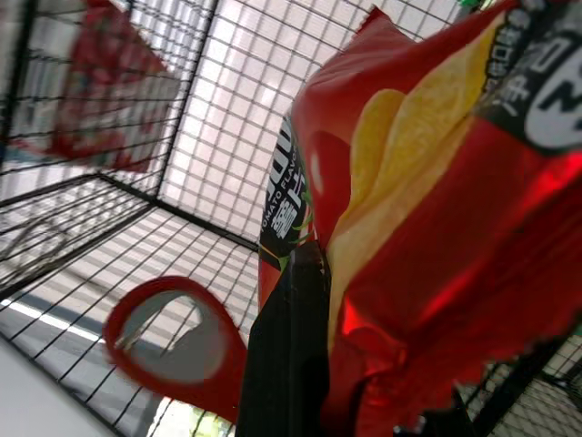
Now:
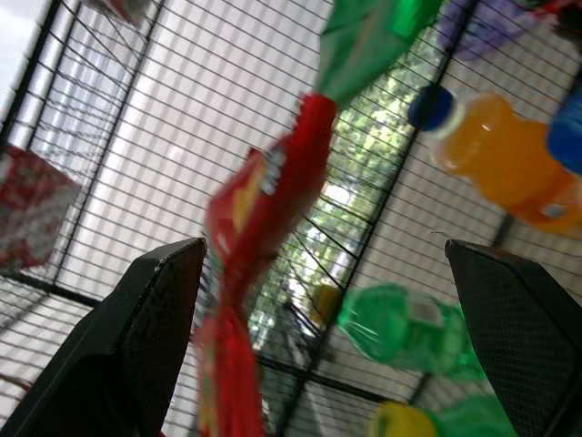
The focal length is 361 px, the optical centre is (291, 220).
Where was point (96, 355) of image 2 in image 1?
on the gripper
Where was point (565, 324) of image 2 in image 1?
on the gripper
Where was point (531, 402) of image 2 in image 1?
on the gripper
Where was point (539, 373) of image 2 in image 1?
on the gripper
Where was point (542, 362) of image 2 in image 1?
on the gripper
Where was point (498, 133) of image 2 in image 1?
out of view
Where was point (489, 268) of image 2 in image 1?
on the gripper
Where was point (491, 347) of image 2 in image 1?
on the gripper
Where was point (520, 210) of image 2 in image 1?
out of view
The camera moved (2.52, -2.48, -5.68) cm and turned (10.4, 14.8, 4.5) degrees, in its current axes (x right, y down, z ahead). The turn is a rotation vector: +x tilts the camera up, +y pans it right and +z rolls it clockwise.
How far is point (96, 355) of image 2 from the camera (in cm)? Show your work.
Match in image 1: it moves with the camera, so can't triangulate
Depth by eye: about 5.7 cm
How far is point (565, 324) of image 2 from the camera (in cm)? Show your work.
Match in image 1: it moves with the camera, so can't triangulate
Depth by eye: about 6.0 cm
